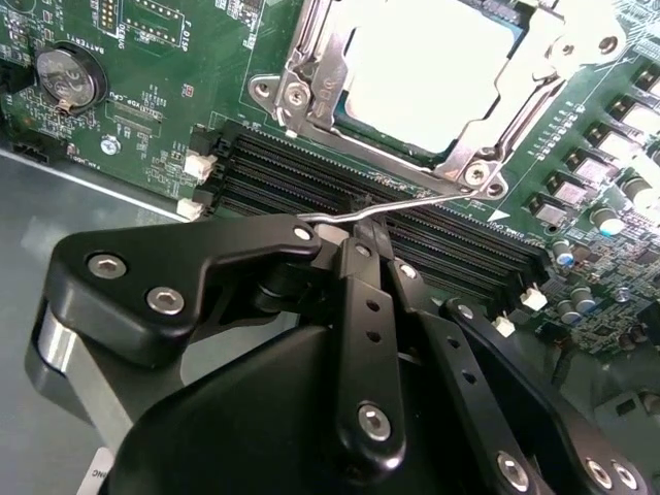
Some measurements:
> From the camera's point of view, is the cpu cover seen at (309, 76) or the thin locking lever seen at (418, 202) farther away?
That would be the thin locking lever.
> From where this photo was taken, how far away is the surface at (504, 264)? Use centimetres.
17.5 centimetres, roughly.
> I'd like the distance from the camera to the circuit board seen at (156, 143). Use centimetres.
16.1 centimetres or so.
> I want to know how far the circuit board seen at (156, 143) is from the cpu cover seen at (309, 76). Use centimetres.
7.0 centimetres or so.
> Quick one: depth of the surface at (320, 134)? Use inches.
That's 5.8 inches.
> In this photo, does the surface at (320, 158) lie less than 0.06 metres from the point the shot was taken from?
No.
